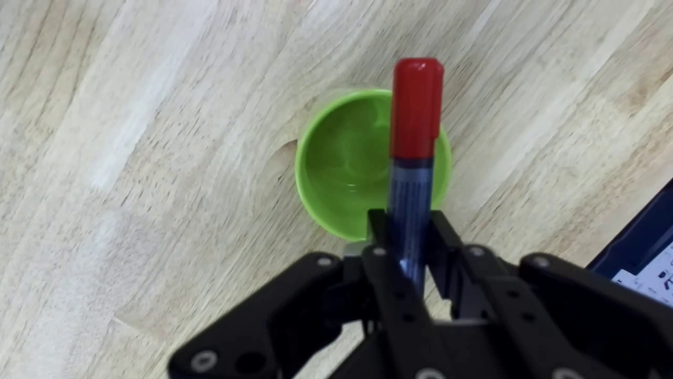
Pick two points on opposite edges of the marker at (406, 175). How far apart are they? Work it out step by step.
Physical size ≈ 1.6 cm
Opposite edges: (390, 174), (432, 177)
Size in pixels = √((432 − 390)² + (177 − 174)²) = 42 px
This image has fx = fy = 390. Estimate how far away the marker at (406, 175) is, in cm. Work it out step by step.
Distance = focal length × physical size / size in pixels = 390 × 1.6 / 42 = 14.9 cm
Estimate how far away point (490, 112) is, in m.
0.30
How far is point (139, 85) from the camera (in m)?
0.28
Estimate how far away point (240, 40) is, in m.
0.27
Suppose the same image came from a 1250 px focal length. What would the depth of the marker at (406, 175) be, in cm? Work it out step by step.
Distance = focal length × physical size / size in pixels = 1250 × 1.6 / 42 = 47.6 cm
